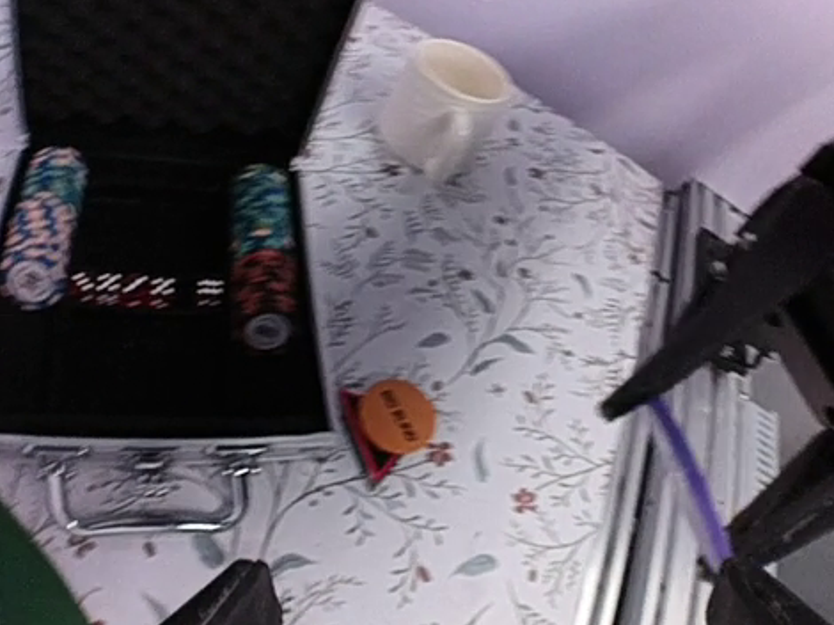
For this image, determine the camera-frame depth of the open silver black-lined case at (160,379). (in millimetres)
297mm
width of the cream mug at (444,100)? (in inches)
3.5in
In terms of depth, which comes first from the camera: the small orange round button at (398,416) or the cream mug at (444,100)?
the small orange round button
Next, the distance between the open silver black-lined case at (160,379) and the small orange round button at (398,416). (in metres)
0.140m
